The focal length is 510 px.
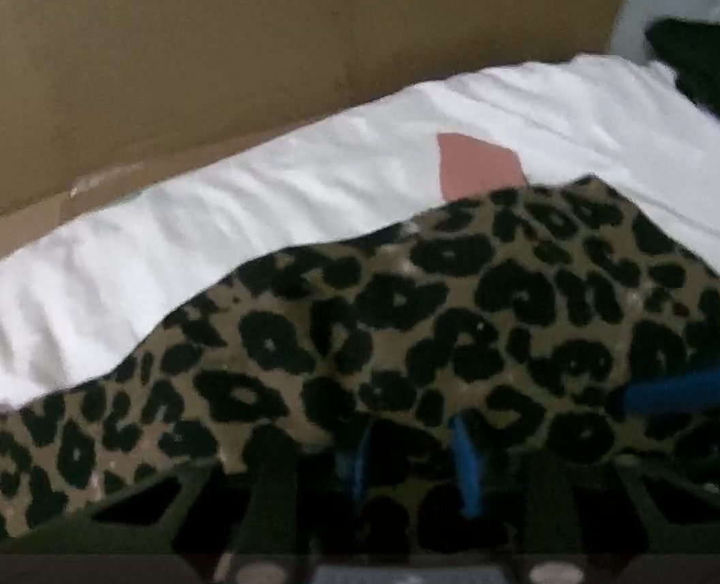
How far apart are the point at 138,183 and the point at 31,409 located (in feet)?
0.62

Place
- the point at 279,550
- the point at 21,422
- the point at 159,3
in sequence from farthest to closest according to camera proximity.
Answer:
1. the point at 159,3
2. the point at 21,422
3. the point at 279,550

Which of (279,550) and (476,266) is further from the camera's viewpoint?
(476,266)

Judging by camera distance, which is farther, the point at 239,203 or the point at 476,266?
the point at 239,203

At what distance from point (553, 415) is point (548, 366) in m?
0.02

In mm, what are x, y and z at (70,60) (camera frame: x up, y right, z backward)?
(149, -190, -261)

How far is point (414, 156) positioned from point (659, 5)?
29.9 centimetres

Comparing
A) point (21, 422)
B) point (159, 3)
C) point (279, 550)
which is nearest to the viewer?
point (279, 550)

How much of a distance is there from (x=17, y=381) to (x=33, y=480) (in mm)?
57

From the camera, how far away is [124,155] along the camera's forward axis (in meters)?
0.33

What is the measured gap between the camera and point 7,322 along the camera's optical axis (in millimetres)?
214

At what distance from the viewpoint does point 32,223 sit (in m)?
0.31

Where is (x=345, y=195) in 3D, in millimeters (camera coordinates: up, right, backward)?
(51, -8, -262)

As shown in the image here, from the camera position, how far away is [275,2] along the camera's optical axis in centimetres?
27.6

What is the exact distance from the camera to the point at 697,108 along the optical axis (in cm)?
31.1

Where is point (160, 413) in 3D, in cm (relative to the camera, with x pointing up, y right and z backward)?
(-4.0, -6.8, -15.7)

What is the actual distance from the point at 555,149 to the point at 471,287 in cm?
15.4

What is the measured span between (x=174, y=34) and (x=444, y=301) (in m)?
0.24

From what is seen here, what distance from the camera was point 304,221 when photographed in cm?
25.1

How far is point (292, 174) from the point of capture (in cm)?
27.6

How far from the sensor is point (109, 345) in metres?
0.21

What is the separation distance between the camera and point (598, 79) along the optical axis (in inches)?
12.55

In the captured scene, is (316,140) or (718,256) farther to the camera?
(316,140)
